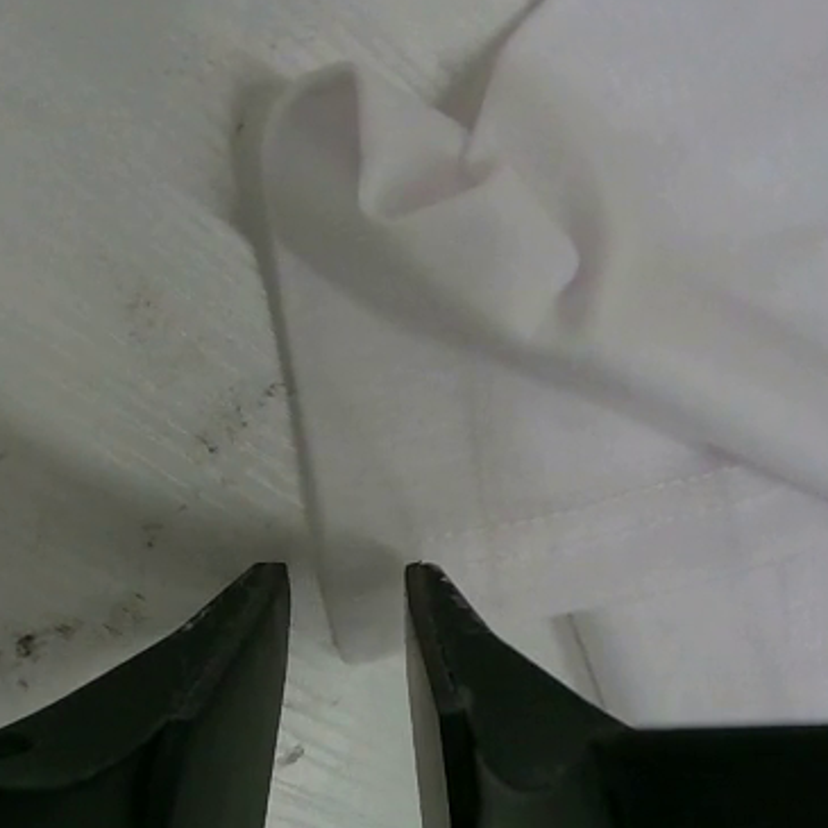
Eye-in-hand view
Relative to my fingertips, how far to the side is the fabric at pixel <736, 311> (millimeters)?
right by 77 millimeters
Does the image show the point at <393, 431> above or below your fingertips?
above
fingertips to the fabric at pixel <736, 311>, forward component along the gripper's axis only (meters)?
0.054 meters
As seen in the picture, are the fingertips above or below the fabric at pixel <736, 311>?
below
